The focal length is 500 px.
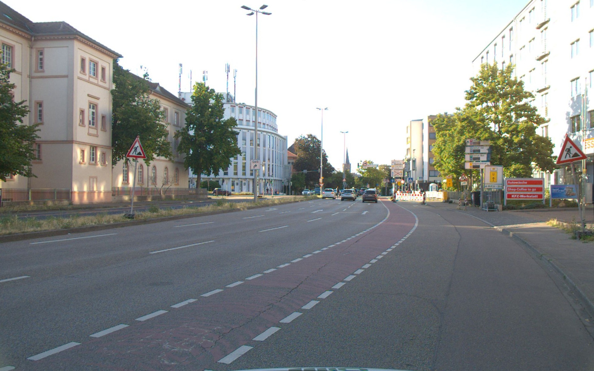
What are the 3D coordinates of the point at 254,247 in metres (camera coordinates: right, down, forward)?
(-1.17, 1.53, 12.32)

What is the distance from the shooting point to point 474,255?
11.8 metres

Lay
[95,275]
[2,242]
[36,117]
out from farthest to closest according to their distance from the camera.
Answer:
[36,117] > [2,242] > [95,275]

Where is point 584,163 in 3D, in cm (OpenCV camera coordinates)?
(921, -60, 1626)

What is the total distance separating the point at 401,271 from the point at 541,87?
42.4 metres

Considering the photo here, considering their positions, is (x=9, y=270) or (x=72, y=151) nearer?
(x=9, y=270)

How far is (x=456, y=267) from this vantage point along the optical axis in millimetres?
10019

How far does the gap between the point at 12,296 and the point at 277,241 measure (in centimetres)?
795

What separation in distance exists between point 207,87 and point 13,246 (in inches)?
2440

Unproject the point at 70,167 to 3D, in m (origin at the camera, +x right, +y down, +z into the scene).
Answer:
(-18.22, -1.10, 39.35)

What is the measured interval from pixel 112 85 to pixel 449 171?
34.4 metres

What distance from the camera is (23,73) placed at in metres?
39.1

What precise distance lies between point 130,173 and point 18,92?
62.5 ft

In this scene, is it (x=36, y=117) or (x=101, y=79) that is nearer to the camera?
(x=36, y=117)

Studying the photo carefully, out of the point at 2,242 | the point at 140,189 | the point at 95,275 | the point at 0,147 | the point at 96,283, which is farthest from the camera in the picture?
the point at 140,189

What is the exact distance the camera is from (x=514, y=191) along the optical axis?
1374 inches

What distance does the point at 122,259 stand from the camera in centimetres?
996

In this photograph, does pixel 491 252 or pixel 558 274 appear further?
pixel 491 252

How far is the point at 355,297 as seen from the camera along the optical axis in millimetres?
7068

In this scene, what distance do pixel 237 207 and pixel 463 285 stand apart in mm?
23670

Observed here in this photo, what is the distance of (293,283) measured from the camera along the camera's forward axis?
7.96 meters

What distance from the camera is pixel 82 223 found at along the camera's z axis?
627 inches

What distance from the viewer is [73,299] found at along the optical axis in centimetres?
654
